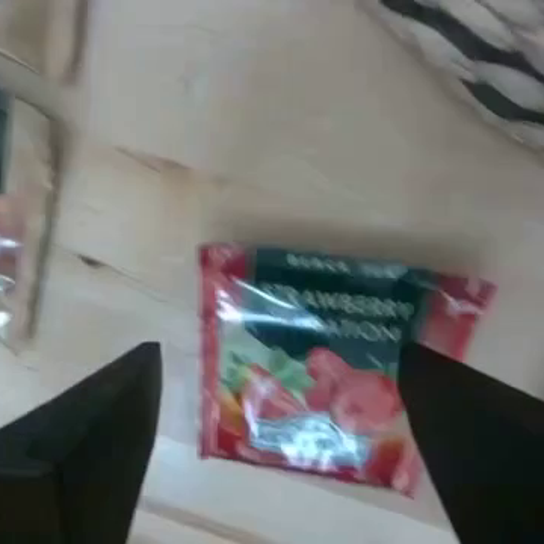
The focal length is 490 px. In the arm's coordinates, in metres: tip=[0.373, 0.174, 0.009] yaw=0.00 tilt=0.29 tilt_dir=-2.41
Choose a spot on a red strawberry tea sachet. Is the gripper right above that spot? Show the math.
Red strawberry tea sachet: at (312, 315)
Spot straight below the gripper: (289, 325)
Gap right in the picture ≈ 0.006 m
Gap up in the picture ≈ 0.003 m
Picture right, in the arm's axes = (cos(yaw), sin(yaw)) = (cos(0.00), sin(0.00)) = (1.000, 0.000)
Picture up, in the arm's axes = (-sin(yaw), cos(yaw)) = (0.000, 1.000)
Move = gap right × picture right + gap up × picture up = 0.006 × (1.000, 0.000) + 0.003 × (0.000, 1.000) = (0.006, 0.003) m
New position = tip + move = (0.373, 0.174) + (0.006, 0.003) = (0.379, 0.177) m
Distance to move = √(0.006² + 0.003²) = 0.007 m
Lined up (within 0.02 m)? 0.007 < 0.02, so yes
